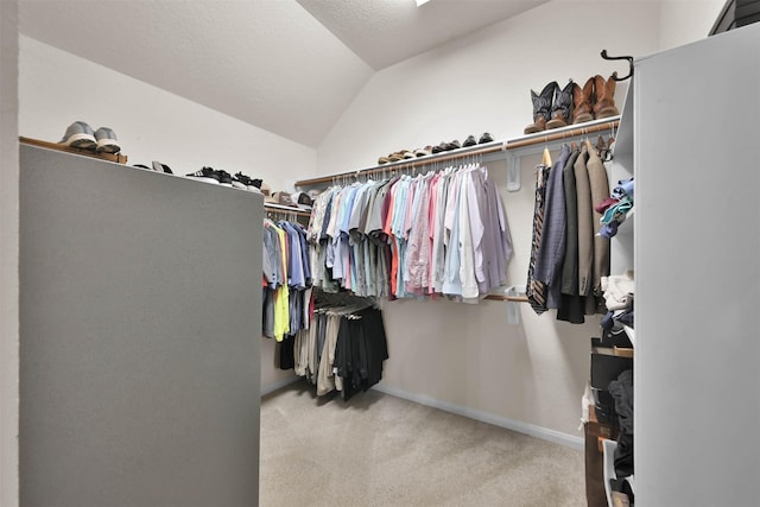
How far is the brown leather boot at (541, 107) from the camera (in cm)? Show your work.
Opposite edges: (547, 83), (534, 133)
Physical span: about 29.9 cm
Apparent span = sqrt((547 - 534)^2 + (133 - 83)^2) = 52 px
Focal length: about 300 px
Depth = focal length * physical span / apparent span = 300 * 29.9 / 52 = 172.5 cm
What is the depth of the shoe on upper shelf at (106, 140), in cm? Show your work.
Opposite edges: (108, 127), (108, 153)
Physical span: about 11.3 cm
Apparent span = 153 - 127 = 26 px
Depth = focal length * physical span / apparent span = 300 * 11.3 / 26 = 130.4 cm
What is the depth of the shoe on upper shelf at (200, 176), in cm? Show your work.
Opposite edges: (185, 175), (219, 181)
Physical span: about 23.7 cm
Apparent span = sqrt((219 - 185)^2 + (181 - 175)^2) = 35 px
Depth = focal length * physical span / apparent span = 300 * 23.7 / 35 = 203.1 cm
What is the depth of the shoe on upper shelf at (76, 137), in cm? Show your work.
Opposite edges: (59, 141), (96, 141)
Physical span: about 15.1 cm
Apparent span = 96 - 59 = 37 px
Depth = focal length * physical span / apparent span = 300 * 15.1 / 37 = 122.4 cm
